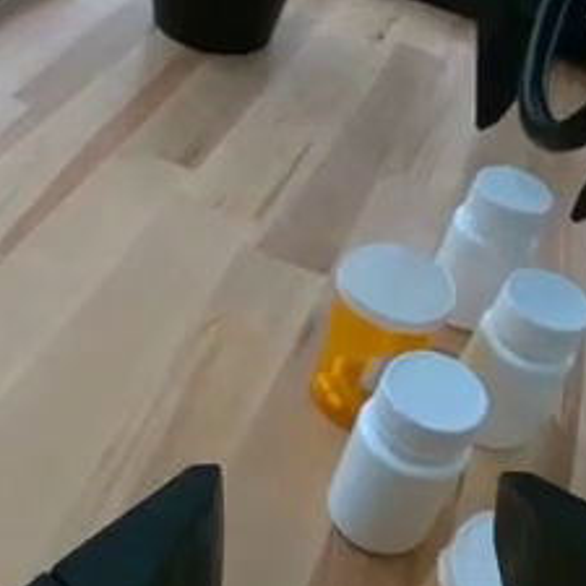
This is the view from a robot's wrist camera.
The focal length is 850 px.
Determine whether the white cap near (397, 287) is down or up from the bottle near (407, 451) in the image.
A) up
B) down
A
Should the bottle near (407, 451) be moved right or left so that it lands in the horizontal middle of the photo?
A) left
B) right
A
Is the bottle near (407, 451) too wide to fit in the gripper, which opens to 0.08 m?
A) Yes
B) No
B
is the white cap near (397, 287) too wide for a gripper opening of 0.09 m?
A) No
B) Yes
A
